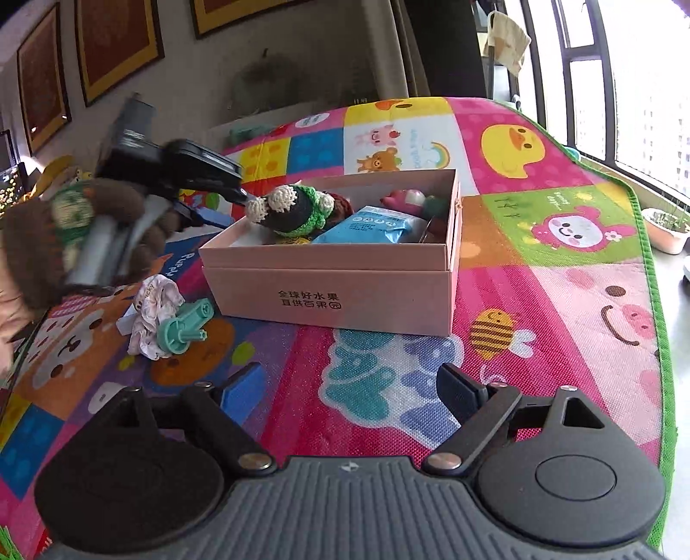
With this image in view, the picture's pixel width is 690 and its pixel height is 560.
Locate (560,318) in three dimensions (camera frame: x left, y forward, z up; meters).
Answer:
(-0.155, 0.201, -0.021)

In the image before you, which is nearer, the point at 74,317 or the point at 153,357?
the point at 153,357

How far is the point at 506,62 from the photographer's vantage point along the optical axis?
42.30 inches

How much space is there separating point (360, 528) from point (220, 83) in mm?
1642

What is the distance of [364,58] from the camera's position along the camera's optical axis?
1.100 metres

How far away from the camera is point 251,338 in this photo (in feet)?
0.807

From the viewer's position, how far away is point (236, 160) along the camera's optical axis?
0.553 meters

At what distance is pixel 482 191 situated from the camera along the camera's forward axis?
0.425 m

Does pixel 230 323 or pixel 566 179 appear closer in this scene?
pixel 230 323

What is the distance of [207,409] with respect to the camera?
74 mm

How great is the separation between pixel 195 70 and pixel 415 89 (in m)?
1.136

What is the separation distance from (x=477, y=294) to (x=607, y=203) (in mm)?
289

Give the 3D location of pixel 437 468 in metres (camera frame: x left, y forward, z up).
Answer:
(-0.017, 0.054, -0.035)

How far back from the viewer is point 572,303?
0.696 ft

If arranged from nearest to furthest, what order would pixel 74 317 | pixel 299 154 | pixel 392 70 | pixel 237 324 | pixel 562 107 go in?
pixel 237 324 → pixel 74 317 → pixel 299 154 → pixel 392 70 → pixel 562 107

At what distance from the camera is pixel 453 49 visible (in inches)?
31.79

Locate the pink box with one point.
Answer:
[345, 275]
